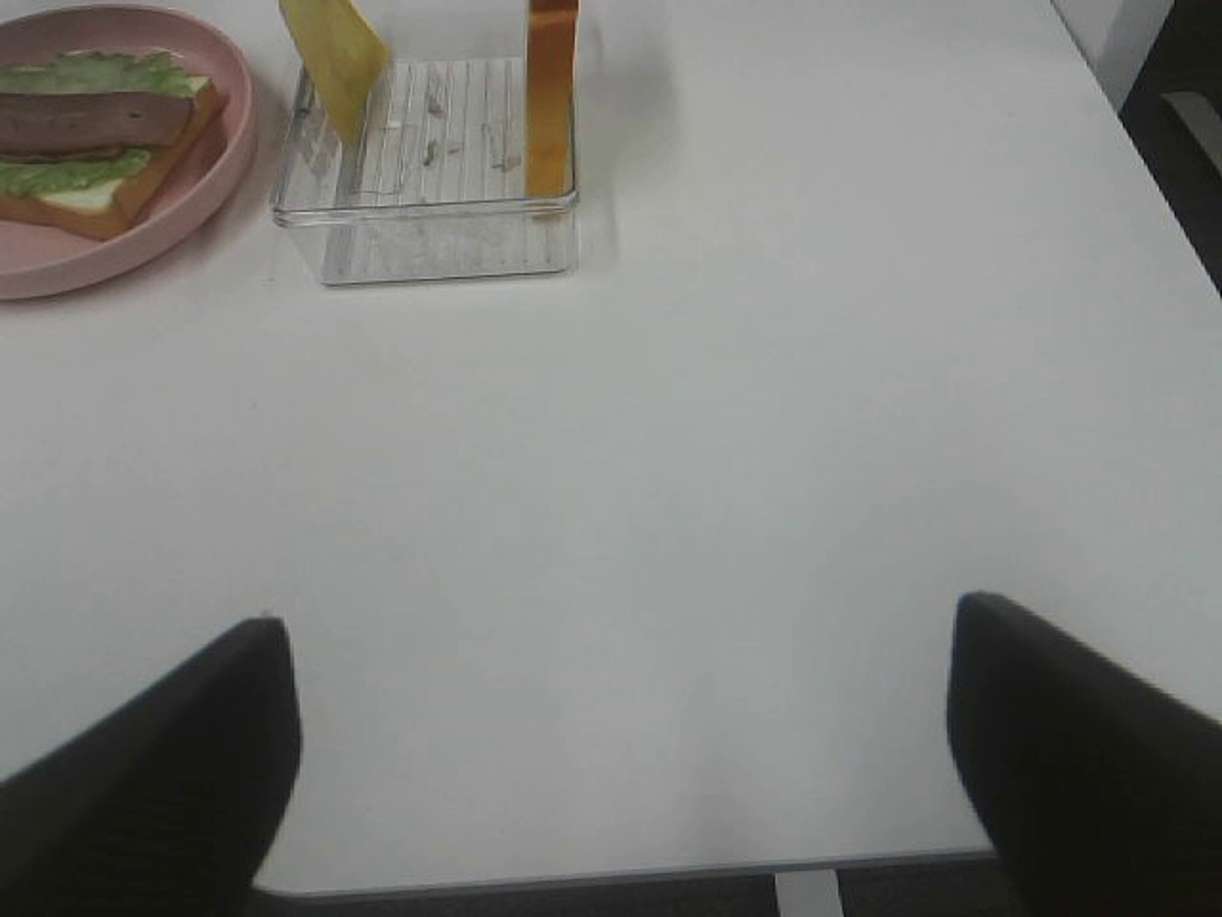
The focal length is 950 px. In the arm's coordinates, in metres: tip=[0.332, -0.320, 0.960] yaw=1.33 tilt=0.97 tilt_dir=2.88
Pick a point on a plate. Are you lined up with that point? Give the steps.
Plate: at (77, 268)
Spot straight below the gripper: below the picture
Gap right in the picture ≈ -0.223 m
Gap up in the picture ≈ 0.257 m
Picture right, in the arm's axes = (cos(yaw), sin(yaw)) = (cos(1.33), sin(1.33)) = (0.238, 0.971)
Picture up, in the arm's axes = (-sin(yaw), cos(yaw)) = (-0.971, 0.238)
Move = gap right × picture right + gap up × picture up = -0.223 × (0.238, 0.971) + 0.257 × (-0.971, 0.238) = (-0.303, -0.155) m
Goal = tip + move = (0.332, -0.320) + (-0.303, -0.155) = (0.029, -0.475) m
Distance to move = √((-0.303)² + (-0.155)²) = 0.340 m
Lined up (within 0.02 m)? 0.340 ≥ 0.02, so no
